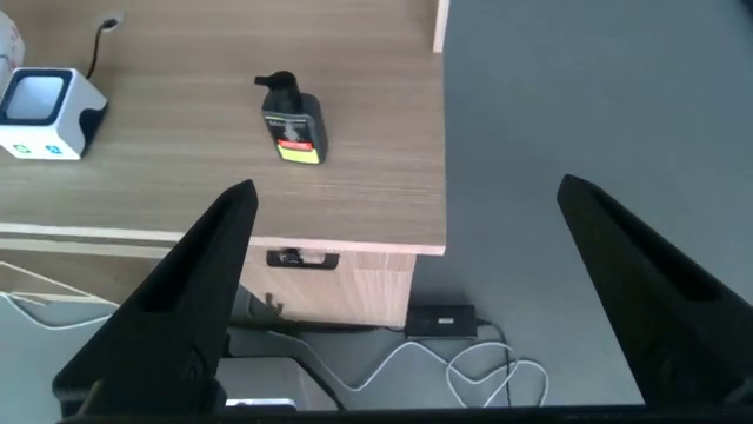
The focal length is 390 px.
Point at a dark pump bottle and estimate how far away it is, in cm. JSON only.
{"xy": [291, 110], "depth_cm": 43.2}
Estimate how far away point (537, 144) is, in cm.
143.7
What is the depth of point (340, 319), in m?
0.996
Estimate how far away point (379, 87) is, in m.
0.589
